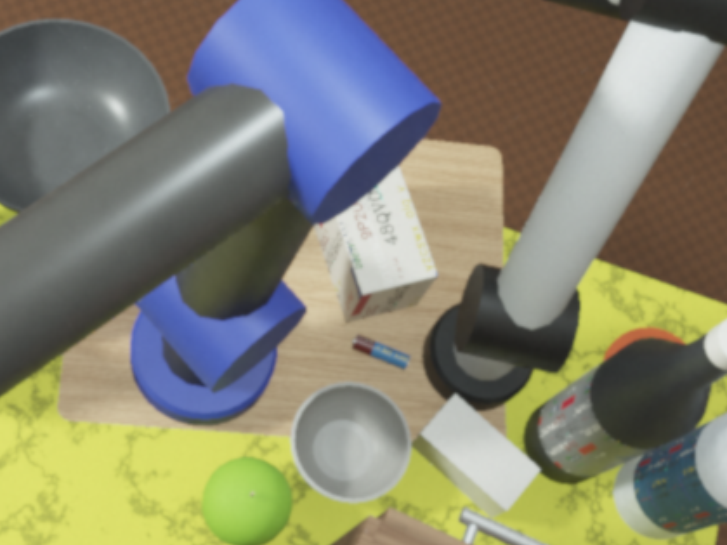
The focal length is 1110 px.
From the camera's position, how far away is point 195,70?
22.95 inches

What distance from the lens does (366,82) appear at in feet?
1.83

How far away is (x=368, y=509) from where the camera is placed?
923 millimetres

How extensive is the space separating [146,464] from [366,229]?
0.27 meters

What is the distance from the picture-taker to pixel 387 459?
926 mm

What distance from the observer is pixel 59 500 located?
0.88m

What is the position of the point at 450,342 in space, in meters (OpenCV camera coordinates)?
(0.074, 0.060, 0.952)

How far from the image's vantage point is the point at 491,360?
2.947 feet

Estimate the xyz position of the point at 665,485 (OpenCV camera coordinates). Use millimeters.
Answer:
(237, 167, 879)

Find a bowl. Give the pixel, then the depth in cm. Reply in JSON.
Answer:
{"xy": [351, 441], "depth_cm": 93.6}

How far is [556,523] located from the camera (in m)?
0.95

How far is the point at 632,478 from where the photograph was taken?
3.075ft
